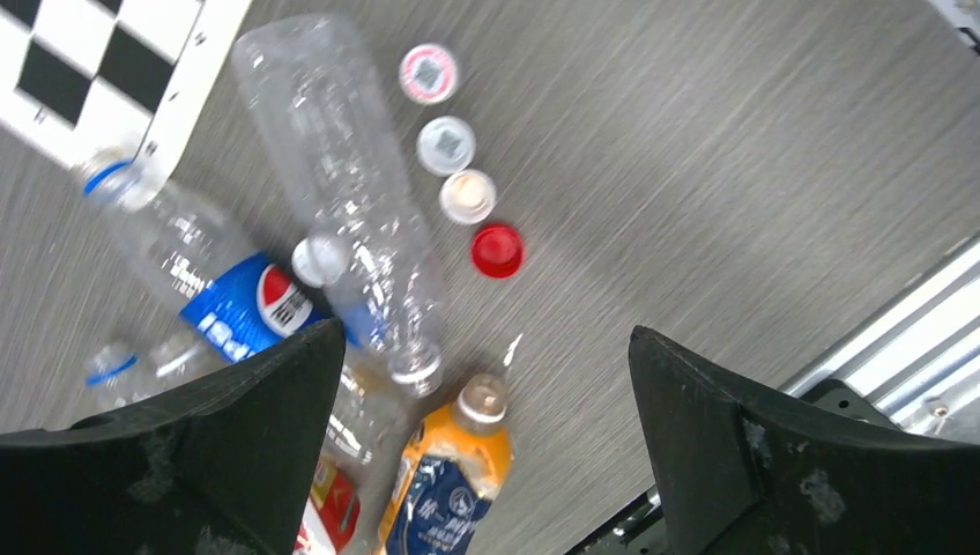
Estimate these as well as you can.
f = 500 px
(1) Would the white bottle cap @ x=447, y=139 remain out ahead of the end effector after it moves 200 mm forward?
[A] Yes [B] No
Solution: [B] No
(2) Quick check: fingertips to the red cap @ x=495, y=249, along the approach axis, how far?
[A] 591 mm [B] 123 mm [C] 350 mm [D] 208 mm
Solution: [B] 123 mm
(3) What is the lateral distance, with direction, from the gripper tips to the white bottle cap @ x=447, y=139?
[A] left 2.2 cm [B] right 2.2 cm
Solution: [A] left 2.2 cm
